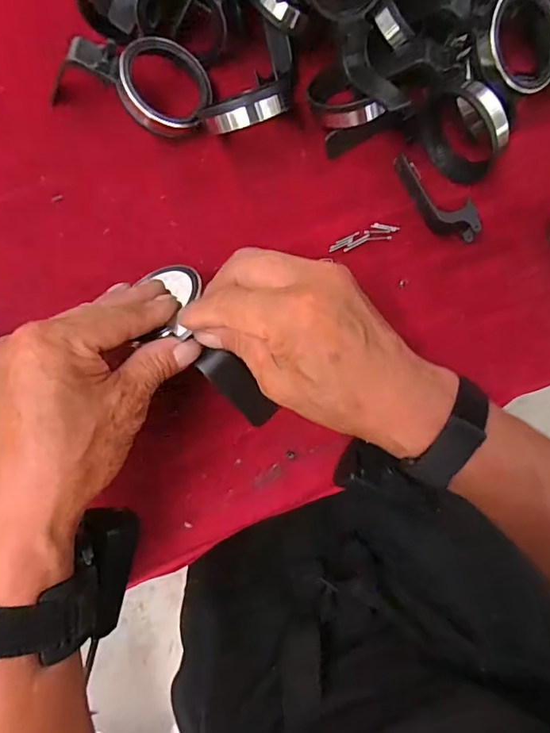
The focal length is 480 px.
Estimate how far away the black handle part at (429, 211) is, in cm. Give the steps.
Edges: (394, 170), (481, 228)
Physical span ~ 8.2 cm
Apparent span = sqrt((481 - 394)**2 + (228 - 170)**2) = 105 px
Depth = focal length * physical span / apparent span = 480 * 8.2 / 105 = 37.5 cm
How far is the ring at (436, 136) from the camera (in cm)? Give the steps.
Edges: (465, 80), (464, 184)
Physical span ~ 8.0 cm
Apparent span = sqrt((465 - 464)**2 + (184 - 80)**2) = 104 px
Depth = focal length * physical span / apparent span = 480 * 8.0 / 104 = 36.9 cm
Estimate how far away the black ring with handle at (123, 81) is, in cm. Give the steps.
Edges: (64, 56), (213, 102)
Physical span ~ 12.1 cm
Apparent span = sqrt((213 - 64)**2 + (102 - 56)**2) = 156 px
Depth = focal length * physical span / apparent span = 480 * 12.1 / 156 = 37.2 cm
